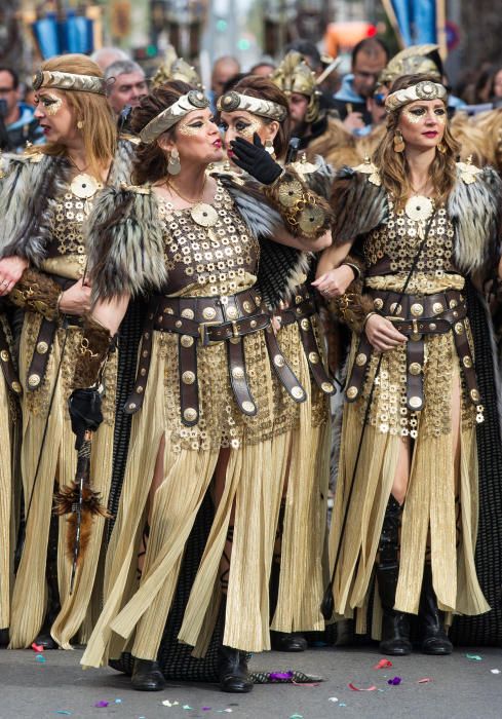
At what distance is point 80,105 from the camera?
474 inches

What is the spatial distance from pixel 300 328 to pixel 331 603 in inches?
46.0

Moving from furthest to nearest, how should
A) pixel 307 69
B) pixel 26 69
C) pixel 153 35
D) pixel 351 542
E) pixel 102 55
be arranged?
pixel 153 35, pixel 26 69, pixel 102 55, pixel 307 69, pixel 351 542

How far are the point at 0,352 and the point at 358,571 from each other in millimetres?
1782

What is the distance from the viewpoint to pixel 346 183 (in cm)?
1195

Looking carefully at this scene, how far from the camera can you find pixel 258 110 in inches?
470

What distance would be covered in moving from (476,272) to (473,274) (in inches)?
1.4

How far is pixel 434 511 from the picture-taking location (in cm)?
1159

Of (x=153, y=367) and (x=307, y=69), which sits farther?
(x=307, y=69)

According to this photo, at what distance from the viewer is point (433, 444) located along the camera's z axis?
38.1 ft

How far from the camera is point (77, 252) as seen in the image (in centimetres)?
1189

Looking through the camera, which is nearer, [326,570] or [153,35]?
[326,570]

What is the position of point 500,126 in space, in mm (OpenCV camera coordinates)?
(1204, -1123, 13812)

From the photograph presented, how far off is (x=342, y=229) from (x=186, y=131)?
150cm

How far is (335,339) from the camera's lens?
12.6m

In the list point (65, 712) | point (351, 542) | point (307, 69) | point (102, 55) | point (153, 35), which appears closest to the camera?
point (65, 712)

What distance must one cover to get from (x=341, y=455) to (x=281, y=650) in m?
0.89

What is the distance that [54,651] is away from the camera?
11641 mm

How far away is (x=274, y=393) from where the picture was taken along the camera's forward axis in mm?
10716

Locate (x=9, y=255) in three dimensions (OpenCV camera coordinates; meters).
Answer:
(-1.00, -0.43, 11.86)

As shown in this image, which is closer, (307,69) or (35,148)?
(35,148)

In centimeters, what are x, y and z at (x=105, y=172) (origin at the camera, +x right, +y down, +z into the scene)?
(-62, -79, 1213)

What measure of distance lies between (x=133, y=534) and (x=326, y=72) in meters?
6.98
